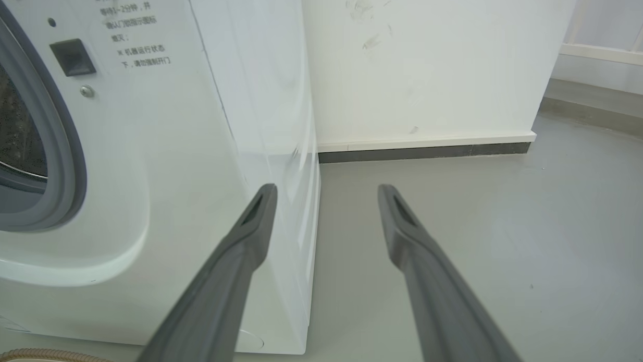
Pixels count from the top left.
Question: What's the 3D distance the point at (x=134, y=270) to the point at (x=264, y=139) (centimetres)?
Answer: 21.1 centimetres.

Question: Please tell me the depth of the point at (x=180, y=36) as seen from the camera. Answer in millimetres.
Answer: 137 millimetres.

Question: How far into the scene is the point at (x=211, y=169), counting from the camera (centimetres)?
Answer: 19.2 centimetres.

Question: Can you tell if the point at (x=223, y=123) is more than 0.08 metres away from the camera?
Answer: Yes.

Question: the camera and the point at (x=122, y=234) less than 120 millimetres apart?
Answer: No.

